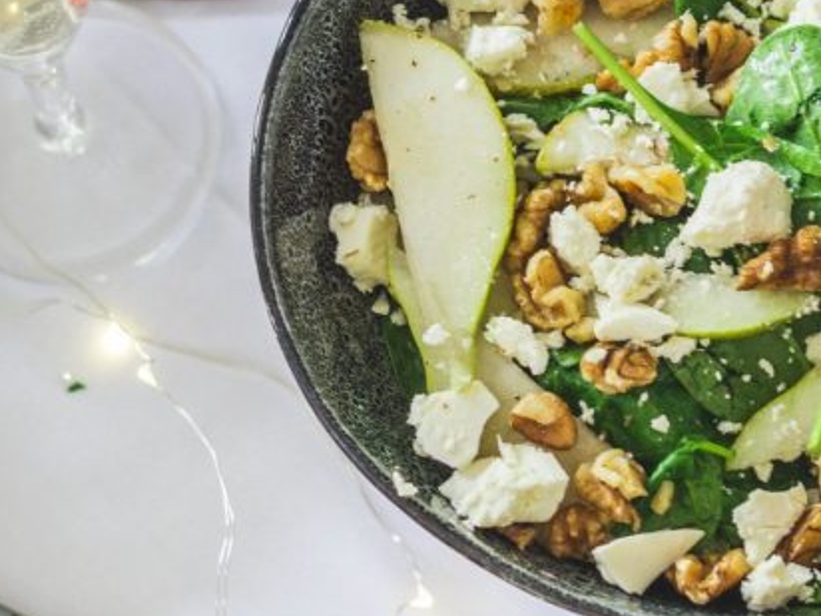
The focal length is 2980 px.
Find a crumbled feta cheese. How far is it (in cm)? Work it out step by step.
Pixel: (509, 487)
Edges: (447, 497), (566, 477)
Size in pixels = √((566 − 447)² + (497 − 477)²) = 121 px
True size ≈ 2.5 cm
Depth = focal length × true size / size in pixels = 2980 × 2.5 / 121 = 61.6 cm
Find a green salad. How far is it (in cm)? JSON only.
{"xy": [766, 208], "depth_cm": 61.4}
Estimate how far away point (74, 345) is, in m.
0.686
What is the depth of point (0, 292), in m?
0.691
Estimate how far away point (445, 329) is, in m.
0.628
